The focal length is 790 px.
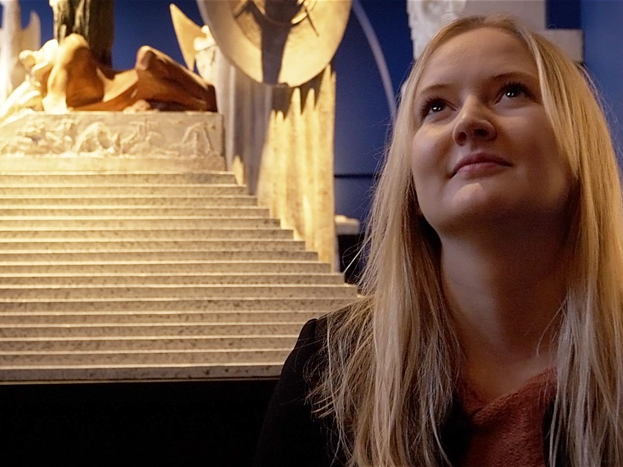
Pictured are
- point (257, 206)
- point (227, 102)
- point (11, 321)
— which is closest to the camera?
point (11, 321)

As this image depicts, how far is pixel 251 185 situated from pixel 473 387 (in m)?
4.60

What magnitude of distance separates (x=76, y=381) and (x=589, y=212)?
3.04 m

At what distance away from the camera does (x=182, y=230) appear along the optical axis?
4.83 metres

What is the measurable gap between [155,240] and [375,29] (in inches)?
104

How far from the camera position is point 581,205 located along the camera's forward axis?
4.32 feet

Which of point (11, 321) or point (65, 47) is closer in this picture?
point (11, 321)

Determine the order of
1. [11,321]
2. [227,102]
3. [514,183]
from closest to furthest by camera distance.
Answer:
1. [514,183]
2. [11,321]
3. [227,102]

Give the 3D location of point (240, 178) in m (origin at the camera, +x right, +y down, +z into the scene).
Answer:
(-0.53, -0.41, 5.96)

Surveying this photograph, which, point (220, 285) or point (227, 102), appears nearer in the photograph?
point (220, 285)

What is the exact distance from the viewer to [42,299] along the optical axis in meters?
4.38

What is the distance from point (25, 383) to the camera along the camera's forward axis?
3740 mm

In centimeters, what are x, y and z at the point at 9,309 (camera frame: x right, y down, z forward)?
(-162, 41, 432)

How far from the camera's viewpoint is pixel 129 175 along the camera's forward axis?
516 centimetres

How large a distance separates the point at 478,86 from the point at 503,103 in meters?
0.05

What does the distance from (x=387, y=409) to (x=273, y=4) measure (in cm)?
373

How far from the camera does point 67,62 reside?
5.43 metres

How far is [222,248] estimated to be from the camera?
477cm

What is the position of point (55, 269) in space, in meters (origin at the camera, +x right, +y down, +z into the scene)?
(-1.44, 0.20, 4.53)

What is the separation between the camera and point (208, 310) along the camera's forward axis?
4.37m

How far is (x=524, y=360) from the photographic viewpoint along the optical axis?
1.32 m

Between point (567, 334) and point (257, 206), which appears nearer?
point (567, 334)

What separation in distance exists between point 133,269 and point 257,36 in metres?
1.52
